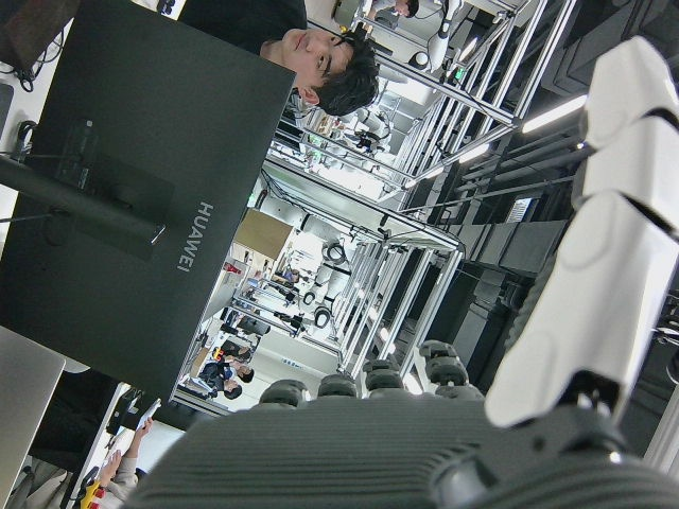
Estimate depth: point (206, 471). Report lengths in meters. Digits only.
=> 0.093
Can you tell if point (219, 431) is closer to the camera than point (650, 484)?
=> no
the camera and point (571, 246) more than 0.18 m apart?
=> no
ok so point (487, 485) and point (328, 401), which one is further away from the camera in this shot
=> point (328, 401)
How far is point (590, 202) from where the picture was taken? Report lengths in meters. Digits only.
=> 0.106
